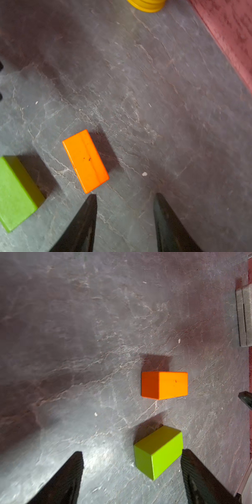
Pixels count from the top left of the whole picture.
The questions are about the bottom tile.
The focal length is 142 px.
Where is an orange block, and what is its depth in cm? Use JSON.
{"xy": [164, 385], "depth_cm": 16.0}
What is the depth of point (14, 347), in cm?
10.0
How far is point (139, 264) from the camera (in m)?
0.173
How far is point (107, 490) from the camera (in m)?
0.149
